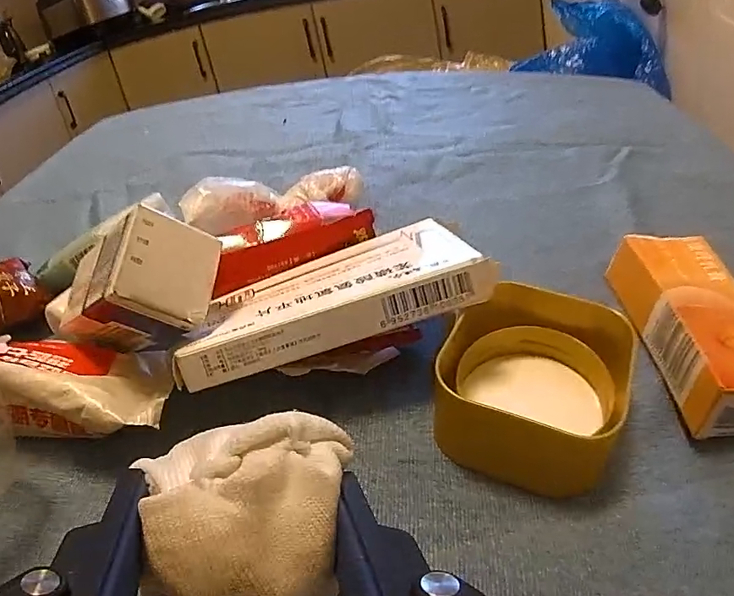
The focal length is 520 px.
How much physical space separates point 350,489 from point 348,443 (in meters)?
0.02

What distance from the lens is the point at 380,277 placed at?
0.18 meters

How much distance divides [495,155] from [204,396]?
269 mm

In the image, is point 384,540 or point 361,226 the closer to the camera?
point 384,540

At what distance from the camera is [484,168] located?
340 mm

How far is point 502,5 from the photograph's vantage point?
53.49 inches

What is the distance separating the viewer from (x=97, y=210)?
356 millimetres

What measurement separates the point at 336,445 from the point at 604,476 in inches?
3.79

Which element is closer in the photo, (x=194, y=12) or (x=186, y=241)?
(x=186, y=241)

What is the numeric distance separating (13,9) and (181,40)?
91.2 cm

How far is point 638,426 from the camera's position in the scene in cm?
16.7

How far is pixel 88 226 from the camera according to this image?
334mm

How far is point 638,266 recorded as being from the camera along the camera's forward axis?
210 millimetres

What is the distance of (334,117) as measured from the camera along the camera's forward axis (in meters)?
0.46

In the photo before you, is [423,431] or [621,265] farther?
[621,265]

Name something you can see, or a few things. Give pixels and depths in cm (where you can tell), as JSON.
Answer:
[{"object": "orange box", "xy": [701, 341]}, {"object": "yellow tin", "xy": [532, 391], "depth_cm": 18.3}, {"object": "crumpled white paper wad", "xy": [244, 552], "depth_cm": 9.4}]

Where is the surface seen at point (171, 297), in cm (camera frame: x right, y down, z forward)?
(-6.3, -0.1, 16.0)

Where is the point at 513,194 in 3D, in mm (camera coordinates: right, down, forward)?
(92, -63, 309)
